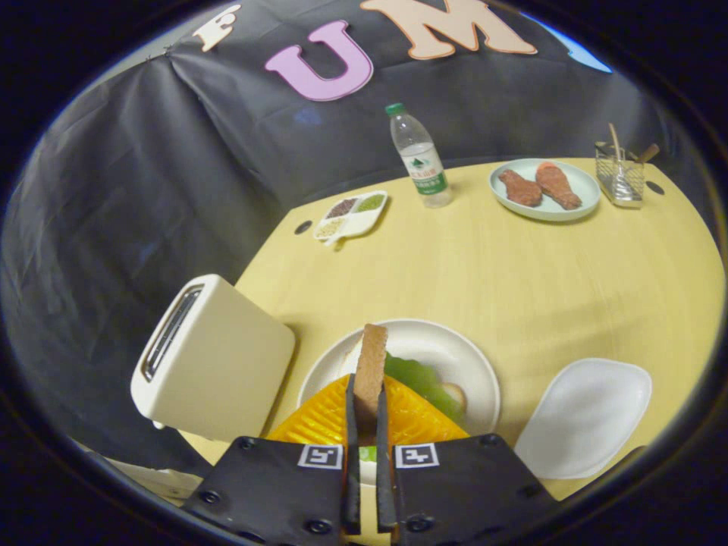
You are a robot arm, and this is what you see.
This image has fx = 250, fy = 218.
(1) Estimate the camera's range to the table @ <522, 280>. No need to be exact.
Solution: About 27 centimetres
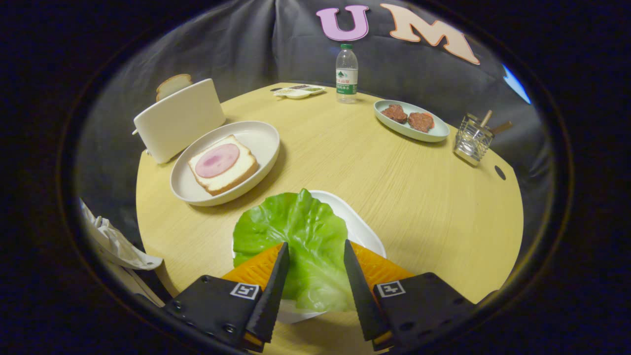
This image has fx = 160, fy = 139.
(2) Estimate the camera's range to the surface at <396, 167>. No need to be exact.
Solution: About 25 centimetres
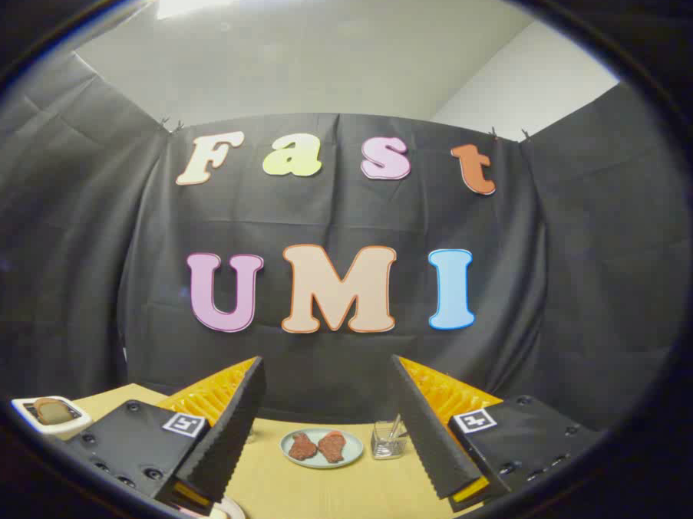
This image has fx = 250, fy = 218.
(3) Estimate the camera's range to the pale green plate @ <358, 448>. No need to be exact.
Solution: About 46 centimetres
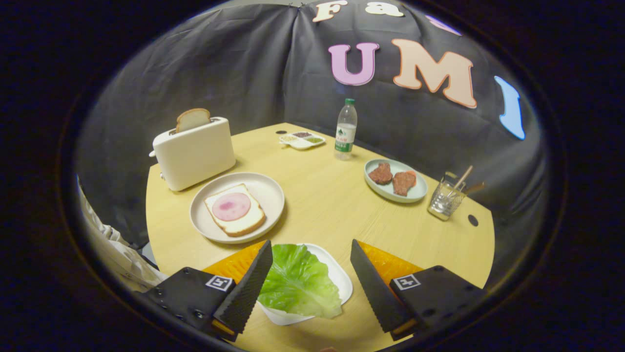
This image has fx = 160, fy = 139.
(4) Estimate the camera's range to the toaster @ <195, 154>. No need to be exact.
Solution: About 31 centimetres
